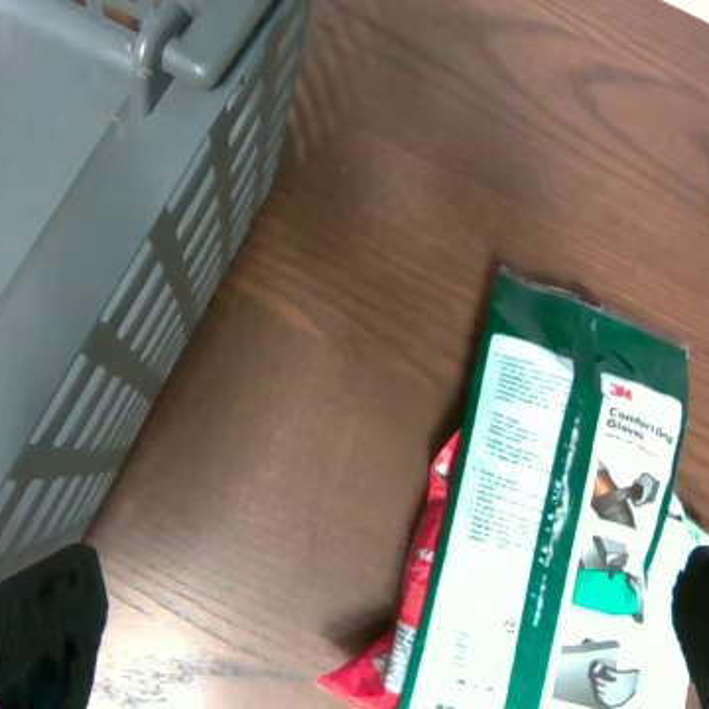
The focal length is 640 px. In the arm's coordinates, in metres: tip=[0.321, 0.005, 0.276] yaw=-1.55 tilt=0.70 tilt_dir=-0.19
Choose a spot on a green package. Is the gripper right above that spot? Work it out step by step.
Green package: pixel (530, 641)
Where the gripper would land: (294, 521)
Gap right in the image ≈ 0.121 m
Gap up in the image ≈ -0.059 m
Image right, in the arm's axes = (cos(yaw), sin(yaw)) = (cos(-1.55), sin(-1.55)) = (0.021, -1.000)
Image up, in the arm's axes = (-sin(yaw), cos(yaw)) = (1.000, 0.021)
Move = gap right * image right + gap up * image up = 0.121 * (0.021, -1.000) + (-0.059) * (1.000, 0.021) = (-0.056, -0.122) m
Target = tip + move = (0.321, 0.005) + (-0.056, -0.122) = (0.265, -0.117) m
Length of the move = sqrt((-0.056)^2 + (-0.122)^2) = 0.134 m
Lined up (within 0.02 m)? 0.134 >= 0.02, so no
